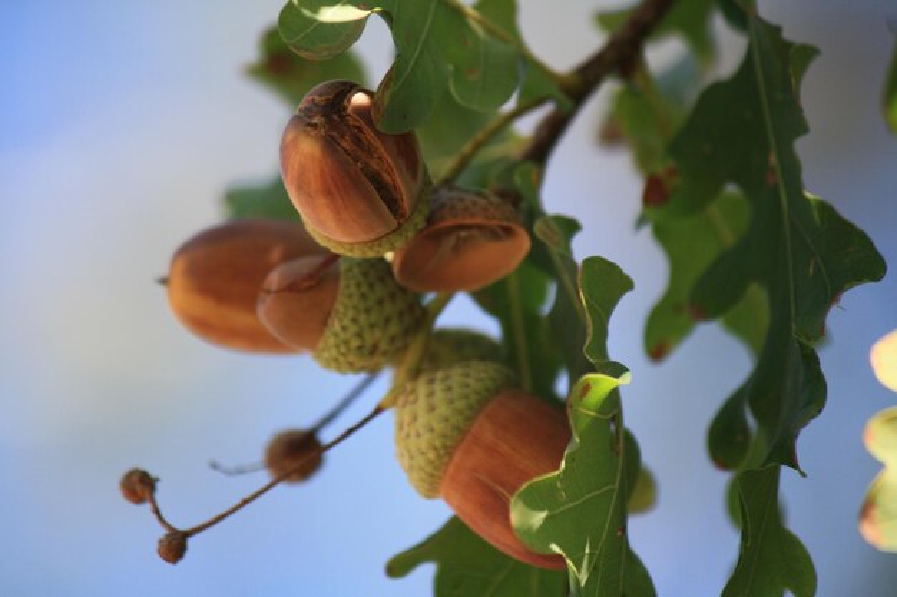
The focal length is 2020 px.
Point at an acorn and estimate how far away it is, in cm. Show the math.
Location: (479, 445)
Edge pixels: (432, 371), (556, 569)
Size in the image = √((556 − 432)² + (569 − 371)²) = 234 px
True size ≈ 2.7 cm
Distance = focal length × true size ÷ size in the image = 2020 × 2.7 ÷ 234 = 23.3 cm
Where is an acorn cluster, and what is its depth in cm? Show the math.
Location: (377, 308)
Edge pixels: (282, 141), (558, 566)
Size in the image = √((558 − 282)² + (566 − 141)²) = 507 px
True size ≈ 6.0 cm
Distance = focal length × true size ÷ size in the image = 2020 × 6.0 ÷ 507 = 23.9 cm
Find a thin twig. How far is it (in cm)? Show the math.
Location: (268, 486)
Edge pixels: (171, 531), (383, 408)
Size in the image = √((383 − 171)² + (531 − 408)²) = 245 px
True size ≈ 2.8 cm
Distance = focal length × true size ÷ size in the image = 2020 × 2.8 ÷ 245 = 23.1 cm
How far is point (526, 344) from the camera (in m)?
0.275
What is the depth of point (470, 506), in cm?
23.2
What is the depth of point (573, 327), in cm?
24.1
